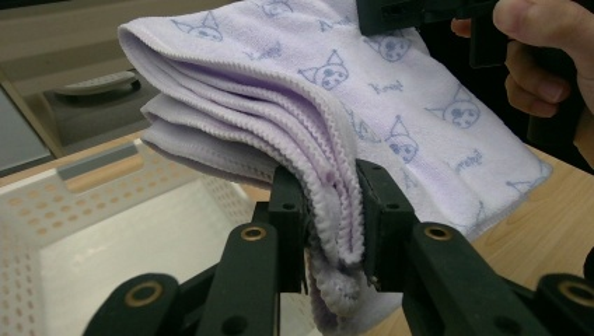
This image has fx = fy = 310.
> Find which of the surface at <268, 112> and the surface at <114, 268> lies farther from the camera.
surface at <114, 268>
> the surface at <296, 105> further than 15 cm from cam
Reply YES or NO.
NO.
> What is the depth value of the perforated basket at <90, 210> in cm?
35.5
> how far the surface at <285, 231> from the perforated basket at <90, 210>
Report lengths in cm.
36.9
> the depth at the surface at <234, 77> in cm?
11.4
